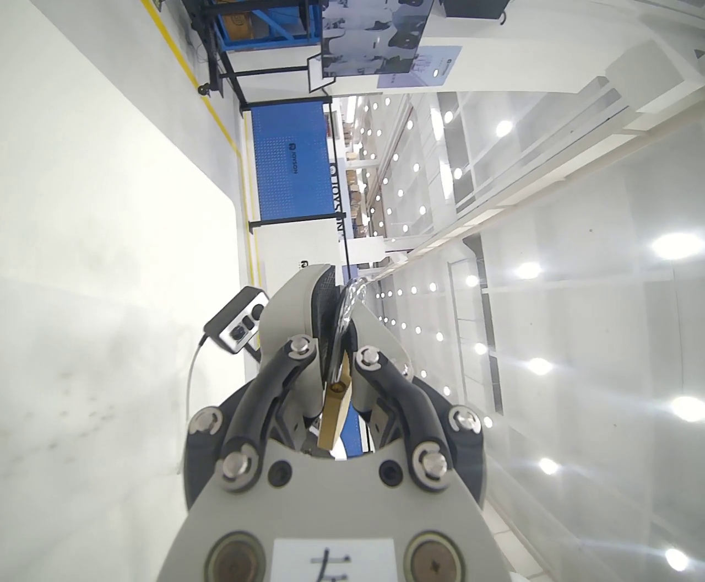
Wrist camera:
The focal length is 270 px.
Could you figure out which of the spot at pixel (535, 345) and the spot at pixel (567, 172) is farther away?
spot at pixel (535, 345)
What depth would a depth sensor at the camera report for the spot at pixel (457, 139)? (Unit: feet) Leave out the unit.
25.4
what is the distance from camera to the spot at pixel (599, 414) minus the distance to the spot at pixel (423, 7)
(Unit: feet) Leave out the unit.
12.7
